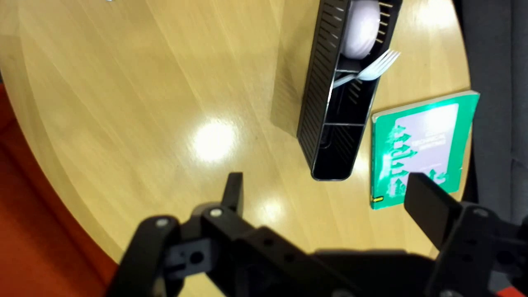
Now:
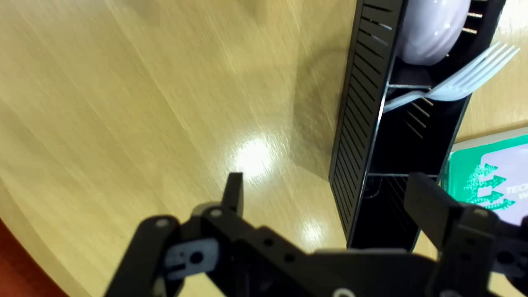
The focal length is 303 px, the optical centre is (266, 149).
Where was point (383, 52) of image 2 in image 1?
[333, 50]
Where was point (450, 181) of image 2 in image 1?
[376, 137]
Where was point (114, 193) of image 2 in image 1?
[138, 147]
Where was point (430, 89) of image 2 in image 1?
[358, 73]
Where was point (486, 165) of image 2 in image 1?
[398, 126]
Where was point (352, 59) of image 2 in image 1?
[314, 53]
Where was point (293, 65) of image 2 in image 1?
[274, 55]
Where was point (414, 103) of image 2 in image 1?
[351, 82]
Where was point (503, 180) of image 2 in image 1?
[409, 136]
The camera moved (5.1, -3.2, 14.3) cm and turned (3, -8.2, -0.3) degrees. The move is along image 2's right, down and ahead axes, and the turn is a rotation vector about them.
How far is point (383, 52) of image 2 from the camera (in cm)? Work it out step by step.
Match in image 1: (333, 50)
Lens distortion: small
Corrected for the turn = (333, 50) rotated by (-3, 8.2, 0.3) degrees = (379, 64)
Shift in y = 64 - 52 = 12 px
Pixels from centre = 64 - 149 = -85 px
Depth = (focal length × move down - pixels from centre × move ahead) / shift = (303 × (-3.2) - (-85) × 14.3) / 12 = (-969.6 - (-1215.5)) / 12 = 245.9 / 12 = 20.5 cm
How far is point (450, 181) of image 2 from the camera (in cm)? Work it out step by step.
Match in image 1: (376, 137)
Lens distortion: small
Corrected for the turn = (376, 137) rotated by (-3, 8.2, 0.3) degrees = (428, 153)
Shift in y = 153 - 181 = -28 px
Pixels from centre = 153 - 149 = 4 px
Depth = (focal length × move down - pixels from centre × move ahead) / shift = (303 × (-3.2) - 4 × 14.3) / (-28) = (-969.6 - 57.2) / (-28) = -1026.8 / (-28) = 36.7 cm
